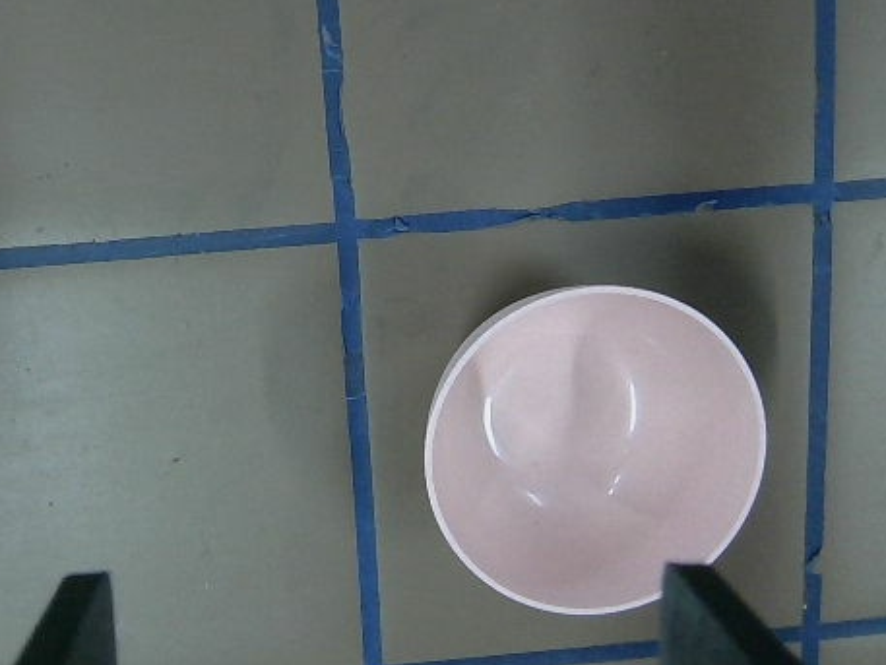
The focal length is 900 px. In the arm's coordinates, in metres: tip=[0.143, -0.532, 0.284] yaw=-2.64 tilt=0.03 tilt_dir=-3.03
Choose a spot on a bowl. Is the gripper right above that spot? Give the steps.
Bowl: pixel (596, 429)
Spot straight below the gripper: (325, 323)
Gap right in the image ≈ 0.136 m
Gap up in the image ≈ -0.058 m
Image right, in the arm's axes = (cos(yaw), sin(yaw)) = (cos(-2.64), sin(-2.64)) = (-0.877, -0.481)
Image up, in the arm's axes = (-sin(yaw), cos(yaw)) = (0.481, -0.877)
Move = gap right × image right + gap up × image up = 0.136 × (-0.877, -0.481) + (-0.058) × (0.481, -0.877) = (-0.147, -0.015) m
Target = tip + move = (0.143, -0.532) + (-0.147, -0.015) = (-0.004, -0.547) m
Distance to move = √((-0.147)² + (-0.015)²) = 0.148 m
Lined up (within 0.02 m)? 0.148 ≥ 0.02, so no
